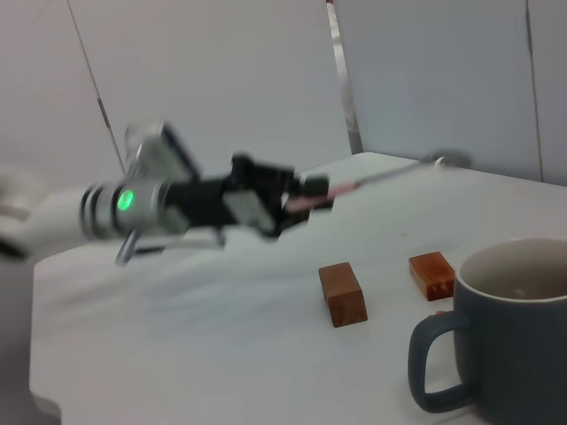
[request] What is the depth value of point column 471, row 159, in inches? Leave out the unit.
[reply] 30.7
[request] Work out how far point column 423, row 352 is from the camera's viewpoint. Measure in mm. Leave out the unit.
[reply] 289
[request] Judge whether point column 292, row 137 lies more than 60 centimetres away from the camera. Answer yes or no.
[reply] yes
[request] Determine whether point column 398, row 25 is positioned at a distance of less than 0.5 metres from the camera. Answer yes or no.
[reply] no
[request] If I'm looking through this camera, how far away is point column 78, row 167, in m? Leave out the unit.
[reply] 0.825
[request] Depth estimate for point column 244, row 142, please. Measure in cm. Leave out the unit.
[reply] 92.4
